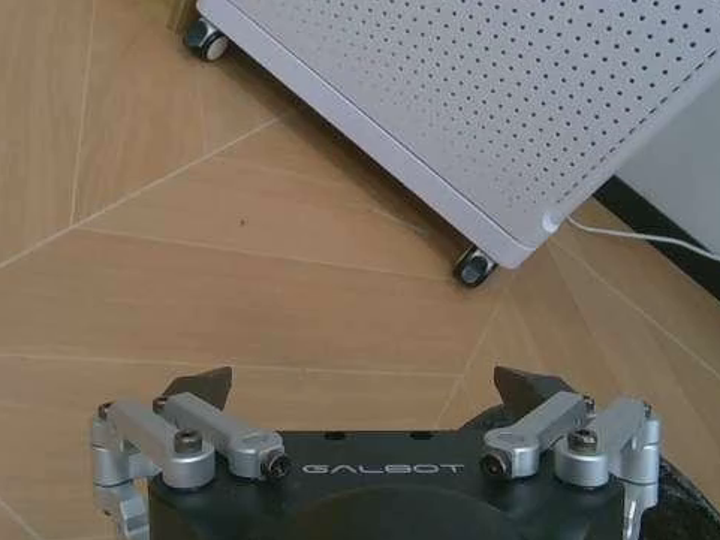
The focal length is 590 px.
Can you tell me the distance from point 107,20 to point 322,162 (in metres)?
0.34

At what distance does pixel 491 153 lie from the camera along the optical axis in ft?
2.24

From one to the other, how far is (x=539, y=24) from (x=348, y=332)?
37.5cm

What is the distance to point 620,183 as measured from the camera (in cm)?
111.8

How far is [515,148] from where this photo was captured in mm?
668

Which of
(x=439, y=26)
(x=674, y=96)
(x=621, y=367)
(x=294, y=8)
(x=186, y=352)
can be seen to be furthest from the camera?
(x=621, y=367)

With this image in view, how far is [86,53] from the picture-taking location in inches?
27.46

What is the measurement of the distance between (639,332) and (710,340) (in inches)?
7.37

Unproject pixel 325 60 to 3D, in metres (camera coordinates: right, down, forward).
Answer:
(-0.043, -0.261, 0.721)

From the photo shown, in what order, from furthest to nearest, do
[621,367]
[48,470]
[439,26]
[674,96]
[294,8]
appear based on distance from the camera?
1. [621,367]
2. [294,8]
3. [439,26]
4. [674,96]
5. [48,470]

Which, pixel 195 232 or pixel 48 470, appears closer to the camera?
pixel 48 470

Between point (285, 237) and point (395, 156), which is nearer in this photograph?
point (285, 237)

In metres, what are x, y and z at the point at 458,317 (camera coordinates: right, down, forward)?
(0.122, 0.059, 0.747)

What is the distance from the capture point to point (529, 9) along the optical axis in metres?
0.59

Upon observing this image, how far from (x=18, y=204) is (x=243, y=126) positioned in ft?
1.02

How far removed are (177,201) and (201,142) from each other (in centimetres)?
10.8

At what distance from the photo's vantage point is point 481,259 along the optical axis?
2.481 feet

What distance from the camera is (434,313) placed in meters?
0.73

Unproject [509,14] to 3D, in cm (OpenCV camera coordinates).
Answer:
(15.3, -26.3, 59.9)

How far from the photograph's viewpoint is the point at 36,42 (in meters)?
0.67

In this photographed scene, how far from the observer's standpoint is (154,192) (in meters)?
0.62

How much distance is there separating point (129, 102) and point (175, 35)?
17.9 centimetres

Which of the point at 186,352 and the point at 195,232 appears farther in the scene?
the point at 195,232
